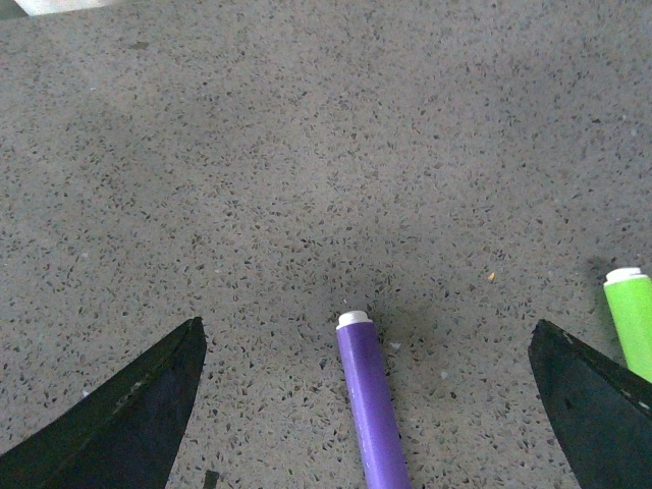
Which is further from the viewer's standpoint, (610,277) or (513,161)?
(513,161)

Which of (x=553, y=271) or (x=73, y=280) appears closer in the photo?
(x=553, y=271)

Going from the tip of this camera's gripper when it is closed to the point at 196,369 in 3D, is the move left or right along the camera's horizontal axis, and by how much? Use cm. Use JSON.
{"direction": "left", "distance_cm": 3.9}

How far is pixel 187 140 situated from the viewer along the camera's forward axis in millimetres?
221

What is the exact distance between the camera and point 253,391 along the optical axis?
168 mm

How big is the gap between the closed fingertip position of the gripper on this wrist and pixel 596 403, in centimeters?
5.0

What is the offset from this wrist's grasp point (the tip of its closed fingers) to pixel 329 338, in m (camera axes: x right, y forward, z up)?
(-0.007, 0.071, -0.016)

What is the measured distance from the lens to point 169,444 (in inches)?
3.29

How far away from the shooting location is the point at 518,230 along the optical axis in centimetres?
18.0

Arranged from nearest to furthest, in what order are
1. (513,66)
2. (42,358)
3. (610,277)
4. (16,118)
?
(610,277)
(42,358)
(513,66)
(16,118)

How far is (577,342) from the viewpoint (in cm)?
8.8

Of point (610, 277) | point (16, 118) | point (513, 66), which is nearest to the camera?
point (610, 277)

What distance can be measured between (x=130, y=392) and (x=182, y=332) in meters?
0.020

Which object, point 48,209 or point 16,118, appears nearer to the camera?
point 48,209

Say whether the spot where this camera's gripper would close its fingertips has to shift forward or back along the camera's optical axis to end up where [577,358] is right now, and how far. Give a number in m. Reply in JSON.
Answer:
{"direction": "back", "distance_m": 0.019}

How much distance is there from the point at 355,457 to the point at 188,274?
0.108m

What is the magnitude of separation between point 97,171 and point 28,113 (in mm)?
73

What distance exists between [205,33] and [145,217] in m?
0.128

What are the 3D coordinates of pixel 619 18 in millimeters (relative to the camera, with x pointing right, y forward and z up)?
(156, 214, 123)

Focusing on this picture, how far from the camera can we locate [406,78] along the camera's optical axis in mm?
218

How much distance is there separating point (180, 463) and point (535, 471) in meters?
0.135

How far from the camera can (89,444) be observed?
0.198 feet

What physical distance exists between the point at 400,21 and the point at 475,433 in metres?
0.218

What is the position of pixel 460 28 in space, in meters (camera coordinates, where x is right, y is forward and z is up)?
(0.076, 0.226, 0.125)

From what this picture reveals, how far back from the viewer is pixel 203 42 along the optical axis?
248 millimetres

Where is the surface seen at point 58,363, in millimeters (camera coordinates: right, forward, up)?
(-121, 183, -51)

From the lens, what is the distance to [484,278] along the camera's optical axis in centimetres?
17.4
